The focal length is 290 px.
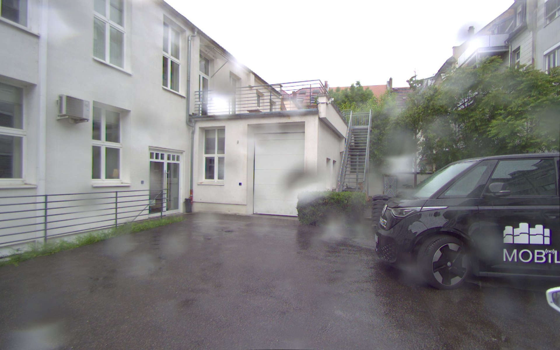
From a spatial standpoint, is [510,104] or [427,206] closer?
[427,206]

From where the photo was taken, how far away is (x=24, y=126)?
282 inches

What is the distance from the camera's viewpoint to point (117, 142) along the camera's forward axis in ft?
32.0

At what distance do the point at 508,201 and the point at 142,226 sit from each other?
25.8ft

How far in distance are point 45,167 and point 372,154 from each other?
17995mm

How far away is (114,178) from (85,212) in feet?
5.30

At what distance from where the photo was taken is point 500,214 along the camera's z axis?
3.91 m

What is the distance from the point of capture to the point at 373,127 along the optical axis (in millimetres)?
20528

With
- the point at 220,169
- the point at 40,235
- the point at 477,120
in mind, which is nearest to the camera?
the point at 40,235

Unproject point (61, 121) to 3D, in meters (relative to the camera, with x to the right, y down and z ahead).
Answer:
(-5.89, -1.43, 7.66)

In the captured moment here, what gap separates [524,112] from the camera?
12.4 metres

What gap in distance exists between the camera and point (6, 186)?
6.55 metres

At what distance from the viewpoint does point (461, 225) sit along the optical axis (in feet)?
13.0

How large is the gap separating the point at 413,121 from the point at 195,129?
1148 cm

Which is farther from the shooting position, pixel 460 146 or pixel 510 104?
pixel 460 146

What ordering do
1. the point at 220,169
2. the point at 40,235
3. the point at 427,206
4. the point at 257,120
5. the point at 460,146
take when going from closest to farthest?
the point at 427,206, the point at 40,235, the point at 257,120, the point at 220,169, the point at 460,146

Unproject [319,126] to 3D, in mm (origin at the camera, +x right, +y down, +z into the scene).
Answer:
(1496, -1930, 11438)

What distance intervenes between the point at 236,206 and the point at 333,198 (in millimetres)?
4840

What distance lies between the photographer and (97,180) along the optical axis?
9068 millimetres

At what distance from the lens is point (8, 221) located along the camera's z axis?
6.61 m

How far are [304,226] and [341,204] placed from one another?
1328mm

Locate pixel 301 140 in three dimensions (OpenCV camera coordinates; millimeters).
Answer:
(787, -1431, 11786)

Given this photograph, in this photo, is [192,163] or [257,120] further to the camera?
[192,163]
